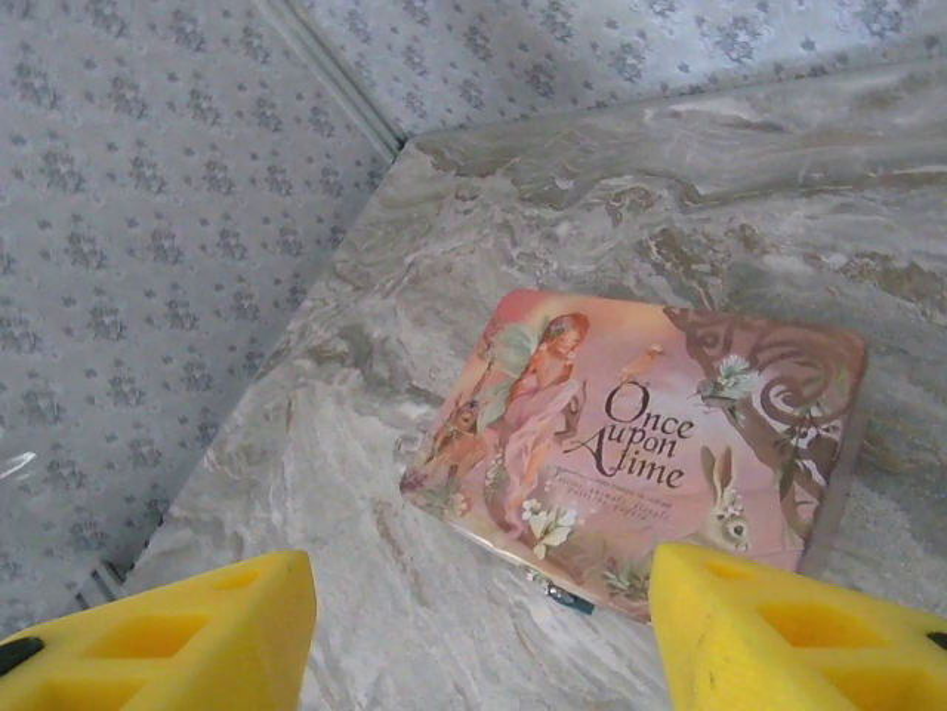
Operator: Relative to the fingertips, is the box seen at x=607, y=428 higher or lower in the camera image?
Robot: higher
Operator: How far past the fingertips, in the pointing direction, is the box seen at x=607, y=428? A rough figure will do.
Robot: 22cm
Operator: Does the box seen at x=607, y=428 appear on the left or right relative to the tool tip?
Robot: right
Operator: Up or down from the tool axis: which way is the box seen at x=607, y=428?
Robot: down
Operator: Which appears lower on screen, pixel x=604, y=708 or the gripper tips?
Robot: pixel x=604, y=708
